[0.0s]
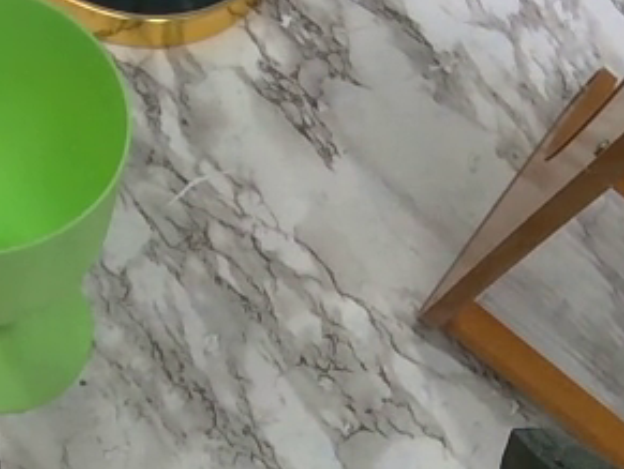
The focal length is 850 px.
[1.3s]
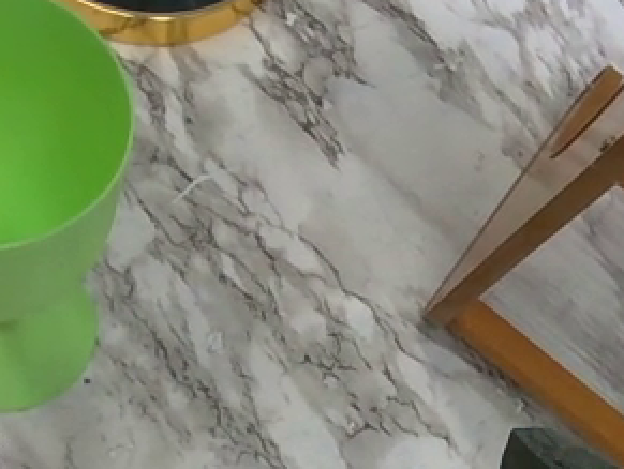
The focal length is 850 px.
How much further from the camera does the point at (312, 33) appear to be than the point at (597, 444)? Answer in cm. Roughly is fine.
8
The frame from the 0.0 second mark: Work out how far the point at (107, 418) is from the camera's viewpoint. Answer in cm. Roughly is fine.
36
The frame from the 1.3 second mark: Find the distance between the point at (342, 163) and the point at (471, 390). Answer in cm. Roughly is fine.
13
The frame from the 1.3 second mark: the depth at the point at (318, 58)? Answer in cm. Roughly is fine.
47
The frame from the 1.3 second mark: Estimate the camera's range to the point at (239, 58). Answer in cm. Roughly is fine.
46
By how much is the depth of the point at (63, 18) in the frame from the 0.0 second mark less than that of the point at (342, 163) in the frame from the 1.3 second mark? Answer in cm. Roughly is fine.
21
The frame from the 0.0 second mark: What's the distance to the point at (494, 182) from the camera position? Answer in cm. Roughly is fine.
47
